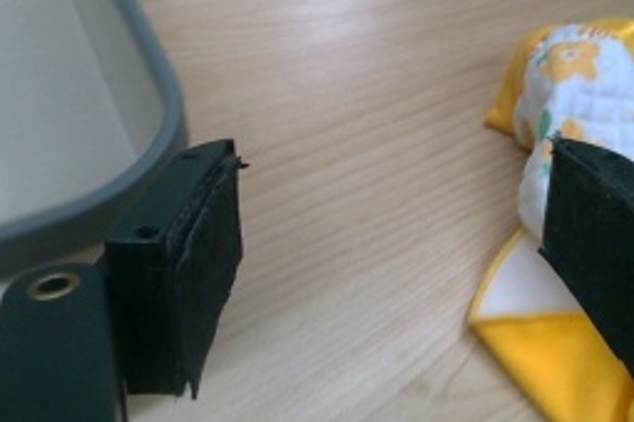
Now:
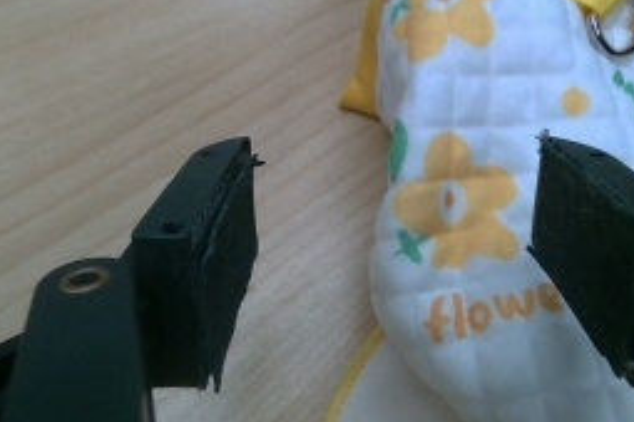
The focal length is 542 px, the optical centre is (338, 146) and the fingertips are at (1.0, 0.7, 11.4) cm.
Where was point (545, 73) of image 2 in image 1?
[625, 98]
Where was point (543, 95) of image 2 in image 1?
[623, 109]
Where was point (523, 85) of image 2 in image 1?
[612, 103]
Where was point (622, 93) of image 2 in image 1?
out of view
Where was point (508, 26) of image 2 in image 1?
[605, 72]
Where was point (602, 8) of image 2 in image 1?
out of view
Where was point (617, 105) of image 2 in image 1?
out of view
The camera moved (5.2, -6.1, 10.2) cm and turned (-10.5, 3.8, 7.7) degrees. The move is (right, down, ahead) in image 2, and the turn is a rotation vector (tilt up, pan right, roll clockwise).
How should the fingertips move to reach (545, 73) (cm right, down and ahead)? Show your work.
Same point in image 1: (625, 98)
Lens distortion: small
With the camera's turn undone = (625, 98) rotated by (10.5, -3.8, -7.7) degrees = (575, -38)
Parallax in y = -38 − 73 = -111 px
Pixels from centre = -38 − 146 = -184 px
Depth = (focal length × move down − pixels from centre × move ahead) ÷ parallax = (542 × (-6.1) − (-184) × 10.2) ÷ (-111) = (-3306.2 − (-1876.8)) ÷ (-111) = -1429.4 ÷ (-111) = 12.9 cm
Right of the camera = (x − centre x) × depth ÷ focal length = (545 − 338) × 12.9 ÷ 542 = 4.9 cm
Down from the camera = (y − centre y) × depth ÷ focal length = (73 − 146) × 12.9 ÷ 542 = -1.7 cm
Offset = (right, down, depth) − fingertips = (4.9, -1.7, 12.9) − (1.0, 0.7, 11.4) = (3.9, -2.4, 1.5) cm
Between the fingers? no
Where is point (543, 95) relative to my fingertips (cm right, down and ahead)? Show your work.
Same point in image 1: (623, 109)
Lens distortion: small
With the camera's turn undone = (623, 109) rotated by (10.5, -3.8, -7.7) degrees = (574, -26)
Parallax in y = -26 − 95 = -121 px
Pixels from centre = -26 − 146 = -172 px
Depth = (focal length × move down − pixels from centre × move ahead) ÷ parallax = (542 × (-6.1) − (-172) × 10.2) ÷ (-121) = (-3306.2 − (-1754.4)) ÷ (-121) = -1551.8 ÷ (-121) = 12.8 cm
Right of the camera = (x − centre x) × depth ÷ focal length = (543 − 338) × 12.8 ÷ 542 = 4.8 cm
Down from the camera = (y − centre y) × depth ÷ focal length = (95 − 146) × 12.8 ÷ 542 = -1.2 cm
Offset = (right, down, depth) − fingertips = (4.8, -1.2, 12.8) − (1.0, 0.7, 11.4) = (3.8, -1.9, 1.4) cm
Between the fingers? no
